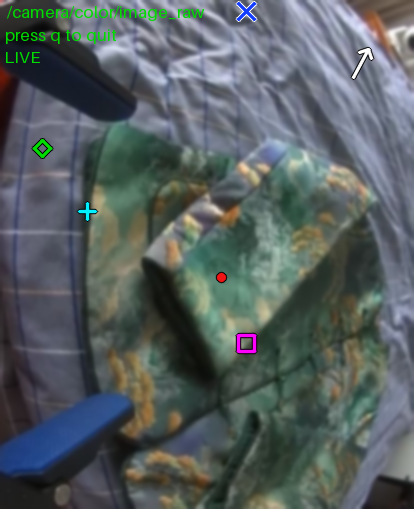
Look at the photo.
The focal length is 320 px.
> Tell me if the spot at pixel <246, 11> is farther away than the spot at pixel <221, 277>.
Yes
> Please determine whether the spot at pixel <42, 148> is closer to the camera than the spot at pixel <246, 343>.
Yes
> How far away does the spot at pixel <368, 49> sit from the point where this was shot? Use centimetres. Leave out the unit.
75.8
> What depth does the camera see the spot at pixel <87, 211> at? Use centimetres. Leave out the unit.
24.1
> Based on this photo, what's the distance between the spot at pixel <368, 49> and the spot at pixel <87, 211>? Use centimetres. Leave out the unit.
98.3
